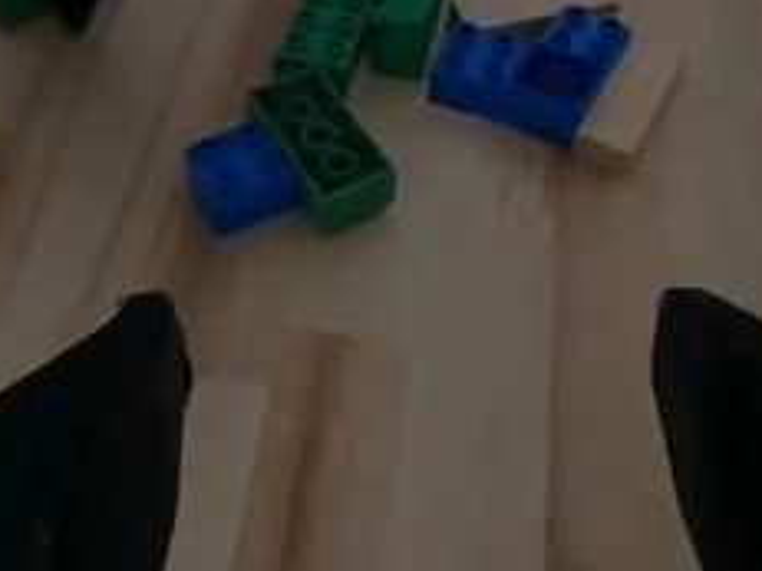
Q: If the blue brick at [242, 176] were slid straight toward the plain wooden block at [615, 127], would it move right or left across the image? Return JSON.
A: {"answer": "right"}
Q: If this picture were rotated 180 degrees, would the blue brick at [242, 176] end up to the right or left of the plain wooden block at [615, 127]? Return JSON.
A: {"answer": "right"}
